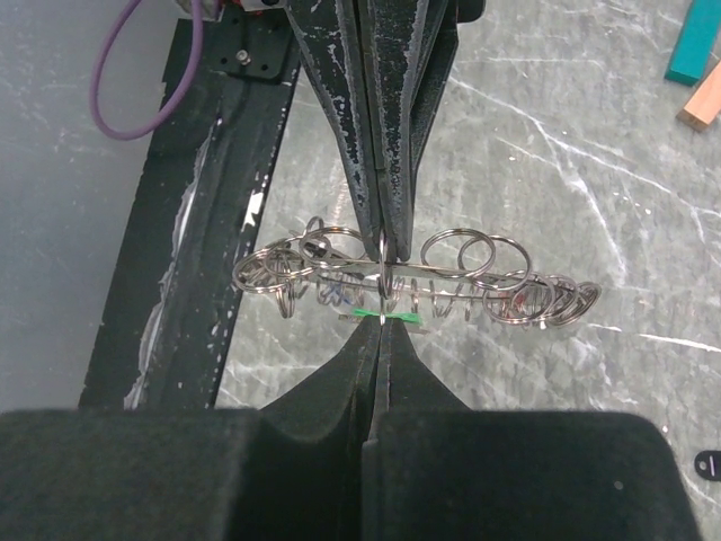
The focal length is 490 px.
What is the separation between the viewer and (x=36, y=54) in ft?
1.650

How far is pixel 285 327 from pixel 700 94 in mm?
395

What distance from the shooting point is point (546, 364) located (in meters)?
0.383

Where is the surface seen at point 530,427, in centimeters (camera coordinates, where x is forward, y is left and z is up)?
(3.2, -1.1, -1.0)

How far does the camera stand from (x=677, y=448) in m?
0.357

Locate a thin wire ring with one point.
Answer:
(385, 277)

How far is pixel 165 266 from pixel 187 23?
234 millimetres

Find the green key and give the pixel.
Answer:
(407, 318)

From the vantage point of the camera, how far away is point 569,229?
0.393 metres

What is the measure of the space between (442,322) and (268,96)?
0.259 m

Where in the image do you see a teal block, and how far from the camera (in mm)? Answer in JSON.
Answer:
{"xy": [695, 34], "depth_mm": 383}

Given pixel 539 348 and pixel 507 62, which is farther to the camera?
pixel 507 62

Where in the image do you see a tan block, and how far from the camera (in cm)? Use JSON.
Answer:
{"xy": [718, 85], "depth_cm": 37.3}

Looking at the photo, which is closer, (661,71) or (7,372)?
(661,71)

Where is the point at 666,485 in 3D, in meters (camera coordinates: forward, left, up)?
(0.029, -0.019, -0.013)

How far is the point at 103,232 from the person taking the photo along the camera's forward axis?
463 mm

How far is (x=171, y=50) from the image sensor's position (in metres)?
0.474

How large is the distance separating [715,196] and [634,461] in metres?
0.447

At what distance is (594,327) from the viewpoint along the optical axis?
0.380m

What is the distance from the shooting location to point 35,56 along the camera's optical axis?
0.502 metres
